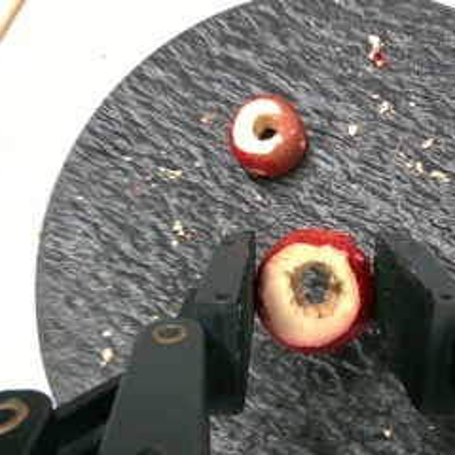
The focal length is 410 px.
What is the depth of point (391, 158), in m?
0.154
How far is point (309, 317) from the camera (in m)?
0.098
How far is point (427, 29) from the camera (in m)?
0.151
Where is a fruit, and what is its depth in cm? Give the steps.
Pixel: (315, 325)
Edges: (314, 230), (314, 351)
Apparent size = 351 - 230 = 121 px
Real size ≈ 3.0 cm
Depth = focal length * real size / apparent size = 410 * 3.0 / 121 = 10.2 cm
